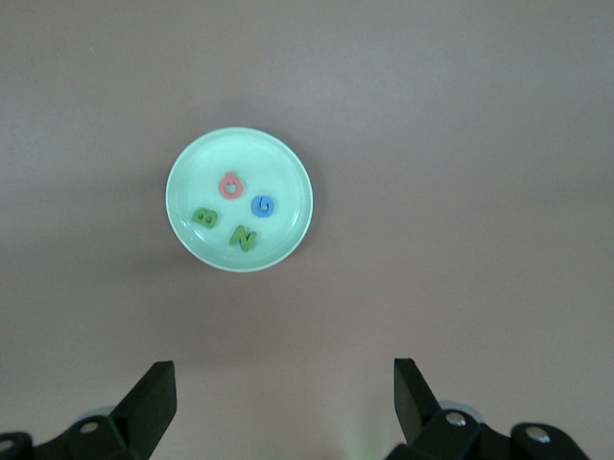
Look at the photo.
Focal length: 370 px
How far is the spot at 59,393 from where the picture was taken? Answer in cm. 59.4
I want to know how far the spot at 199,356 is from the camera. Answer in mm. 591
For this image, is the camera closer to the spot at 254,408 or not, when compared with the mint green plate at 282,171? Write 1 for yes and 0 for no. 0
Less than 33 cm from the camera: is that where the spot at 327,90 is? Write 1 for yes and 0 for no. 0
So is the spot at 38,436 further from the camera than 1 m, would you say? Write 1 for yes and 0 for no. 0
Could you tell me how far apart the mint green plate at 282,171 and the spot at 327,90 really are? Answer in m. 0.123
